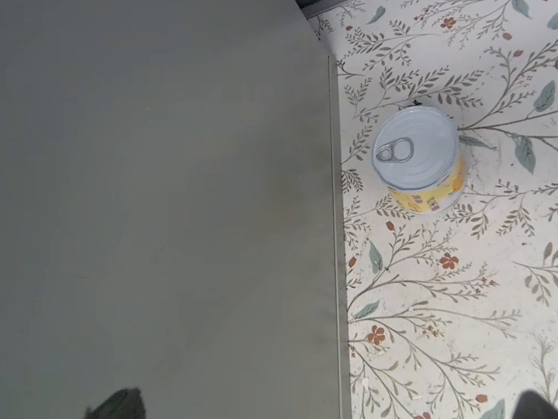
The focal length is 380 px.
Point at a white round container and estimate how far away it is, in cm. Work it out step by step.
Pixel: (419, 164)
Edges: (404, 109), (432, 212)
Size in pixels = sqrt((432 - 404)**2 + (212 - 109)**2) = 107 px
Physical size ~ 8.9 cm
Depth = focal length * physical size / size in pixels = 380 * 8.9 / 107 = 31.6 cm
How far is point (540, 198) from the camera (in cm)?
32.1
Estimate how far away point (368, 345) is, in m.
0.345
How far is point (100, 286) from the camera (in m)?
0.145
